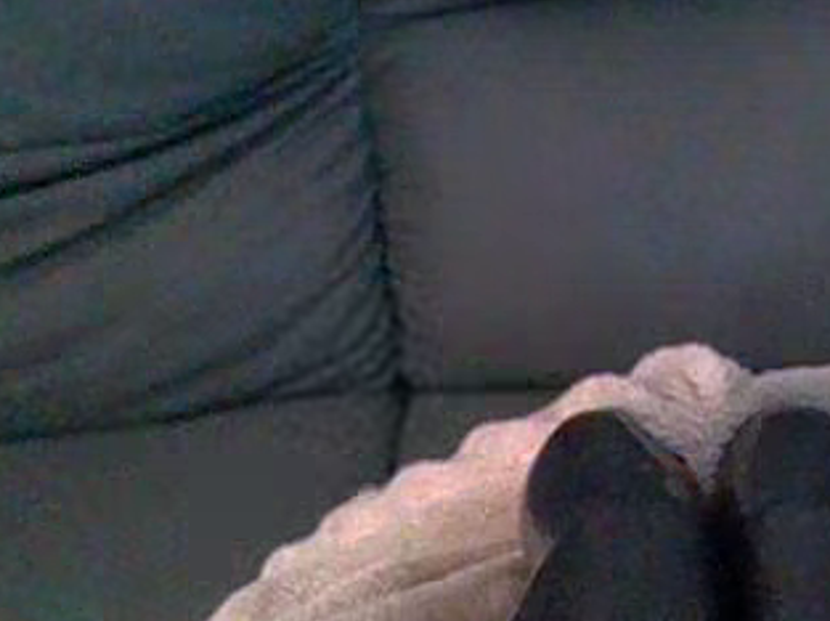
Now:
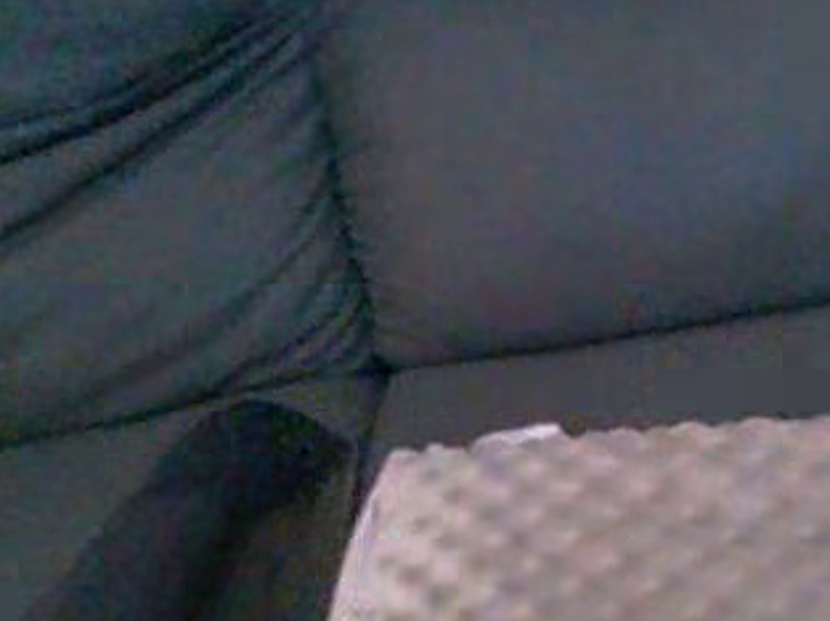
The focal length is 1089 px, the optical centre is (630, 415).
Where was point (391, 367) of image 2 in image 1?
[413, 387]
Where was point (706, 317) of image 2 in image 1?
hidden
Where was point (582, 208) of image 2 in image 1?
[603, 262]
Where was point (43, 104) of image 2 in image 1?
[117, 124]
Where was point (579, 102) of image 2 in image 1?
[610, 166]
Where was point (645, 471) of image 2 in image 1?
hidden
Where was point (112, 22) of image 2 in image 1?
[188, 54]
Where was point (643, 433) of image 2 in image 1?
hidden
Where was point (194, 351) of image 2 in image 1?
[235, 360]
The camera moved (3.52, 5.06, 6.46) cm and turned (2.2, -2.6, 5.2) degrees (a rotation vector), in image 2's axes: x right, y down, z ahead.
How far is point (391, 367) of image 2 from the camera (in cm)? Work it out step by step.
Match in image 1: (413, 387)
Lens distortion: small
Corrected for the turn = (413, 387) rotated by (-2.2, 2.6, -5.2) degrees = (464, 446)
Shift in y = 446 − 367 = 79 px
Pixels from centre = 446 − 415 = 31 px
Depth = (focal length × move down − pixels from centre × move ahead) / shift = (1089 × 5.06 − 31 × 6.46) / 79 = (5510.34 − 200.26) / 79 = 5310.08 / 79 = 67.2 cm
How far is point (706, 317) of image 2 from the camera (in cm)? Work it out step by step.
Match in image 1: hidden, so can't triangulate
Depth by eye ≈ 64.6 cm
